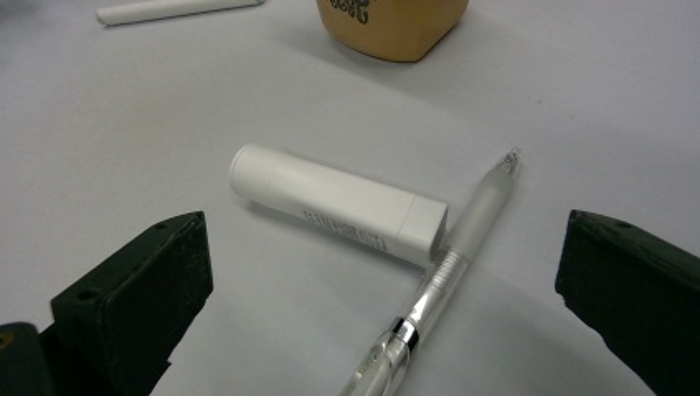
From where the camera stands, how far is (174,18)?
27.7 cm

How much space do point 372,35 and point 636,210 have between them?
0.452 feet

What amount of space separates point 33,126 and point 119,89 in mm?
61

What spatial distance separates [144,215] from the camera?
0.174 m

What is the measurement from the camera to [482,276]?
0.125 meters

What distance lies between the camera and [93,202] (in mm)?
186

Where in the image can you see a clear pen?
(443, 273)

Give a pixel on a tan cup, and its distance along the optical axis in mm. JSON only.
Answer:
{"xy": [393, 25], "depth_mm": 172}

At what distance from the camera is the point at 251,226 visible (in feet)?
0.515

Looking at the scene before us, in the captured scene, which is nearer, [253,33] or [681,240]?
[681,240]

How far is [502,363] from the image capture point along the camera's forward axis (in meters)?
0.110

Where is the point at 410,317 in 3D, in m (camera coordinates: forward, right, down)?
(0.114, 0.020, 0.038)

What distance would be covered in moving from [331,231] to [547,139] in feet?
0.324

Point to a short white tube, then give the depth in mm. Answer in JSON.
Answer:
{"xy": [334, 203], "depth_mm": 131}

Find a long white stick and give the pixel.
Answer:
(177,9)

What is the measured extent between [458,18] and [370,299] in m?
0.157

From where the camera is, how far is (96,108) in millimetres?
233

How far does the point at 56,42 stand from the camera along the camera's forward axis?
0.299 m

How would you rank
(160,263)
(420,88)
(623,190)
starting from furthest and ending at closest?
(420,88)
(623,190)
(160,263)

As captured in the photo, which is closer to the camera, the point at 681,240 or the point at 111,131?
the point at 681,240

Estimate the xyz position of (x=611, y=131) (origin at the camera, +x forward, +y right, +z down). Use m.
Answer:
(0.146, 0.108, -0.028)
